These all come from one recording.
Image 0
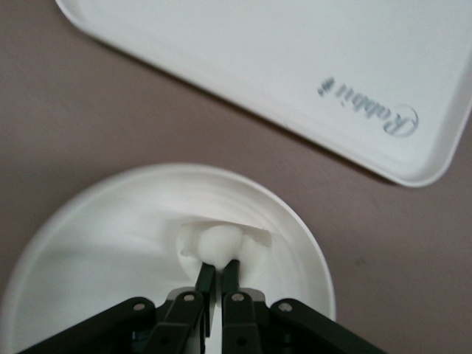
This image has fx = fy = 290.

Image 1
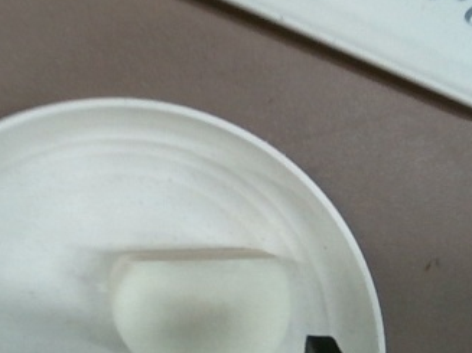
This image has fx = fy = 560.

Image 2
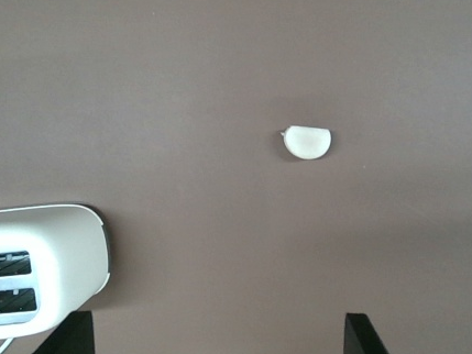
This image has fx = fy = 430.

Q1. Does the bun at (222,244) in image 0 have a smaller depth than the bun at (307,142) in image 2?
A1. yes

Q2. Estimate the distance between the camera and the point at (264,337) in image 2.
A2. approx. 62.2 centimeters

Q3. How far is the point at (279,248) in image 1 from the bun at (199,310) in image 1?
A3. approx. 4.2 centimeters

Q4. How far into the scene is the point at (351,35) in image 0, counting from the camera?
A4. approx. 21.2 centimeters

